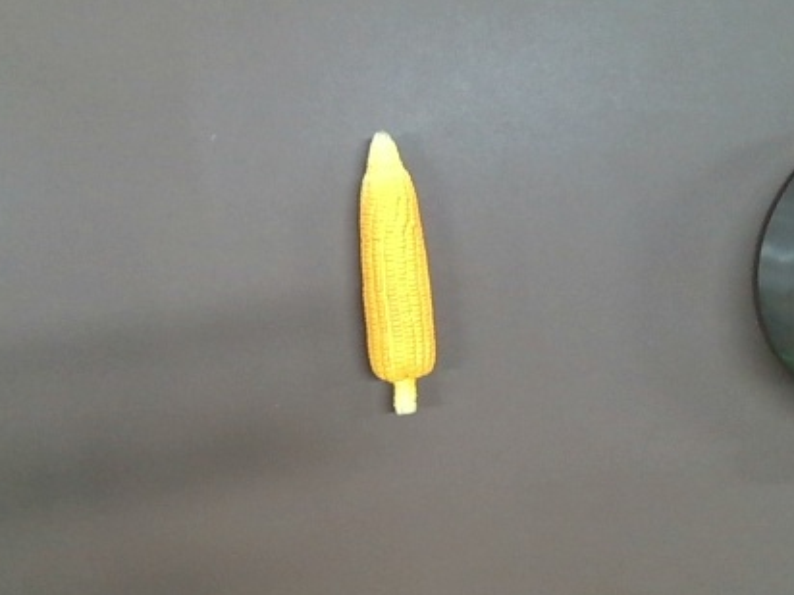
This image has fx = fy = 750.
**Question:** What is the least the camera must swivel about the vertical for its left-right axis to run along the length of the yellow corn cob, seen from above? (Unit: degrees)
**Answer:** approx. 84°

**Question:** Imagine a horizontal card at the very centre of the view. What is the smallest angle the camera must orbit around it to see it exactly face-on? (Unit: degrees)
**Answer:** approx. 8°

